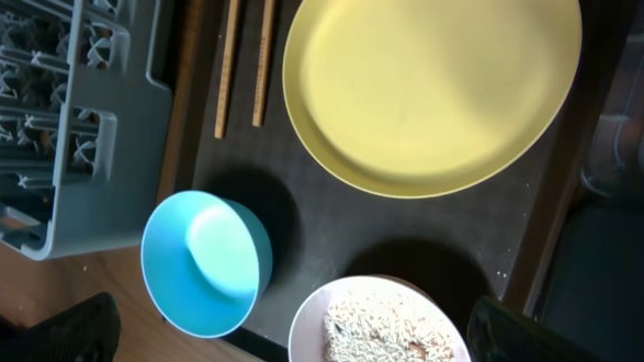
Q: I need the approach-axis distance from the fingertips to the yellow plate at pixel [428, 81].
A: ~19 cm
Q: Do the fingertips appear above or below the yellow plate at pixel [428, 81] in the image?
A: below
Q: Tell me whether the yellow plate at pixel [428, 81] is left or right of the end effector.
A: right
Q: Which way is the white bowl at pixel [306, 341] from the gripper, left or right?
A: right
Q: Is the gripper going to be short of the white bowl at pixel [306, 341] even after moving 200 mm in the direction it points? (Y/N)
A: N
